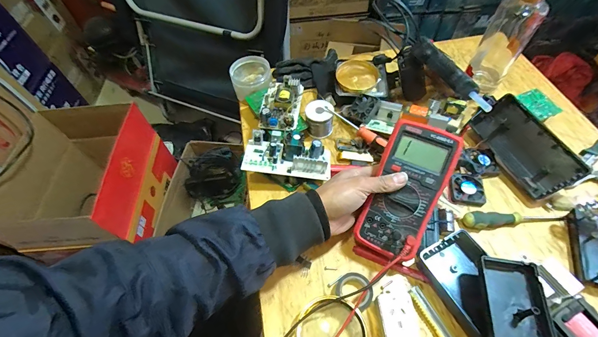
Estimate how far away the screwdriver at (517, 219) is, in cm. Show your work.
Edge pixels: (460, 220), (563, 220)
True size across the line of sight ≈ 15.8 cm
Size in the image = 563 - 460 = 103 px
Focal length ≈ 290 px
Distance = focal length × true size / size in the image = 290 × 15.8 / 103 = 44.5 cm
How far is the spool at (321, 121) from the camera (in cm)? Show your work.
Edge pixels: (319, 99), (319, 139)
True size across the line of sight ≈ 7.5 cm
Size in the image = 139 - 99 = 40 px
Distance = focal length × true size / size in the image = 290 × 7.5 / 40 = 54.4 cm
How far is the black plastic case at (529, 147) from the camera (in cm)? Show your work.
Edge pixels: (480, 110), (563, 189)
True size across the line of sight ≈ 19.2 cm
Size in the image = √((563 - 480)² + (189 - 110)²) = 115 px
Distance = focal length × true size / size in the image = 290 × 19.2 / 115 = 48.4 cm
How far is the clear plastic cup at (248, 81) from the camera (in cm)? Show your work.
Edge pixels: (231, 83), (271, 69)
True size across the line of sight ≈ 8.9 cm
Size in the image = √((271 - 231)² + (83 - 69)²) = 42 px
Distance = focal length × true size / size in the image = 290 × 8.9 / 42 = 61.5 cm
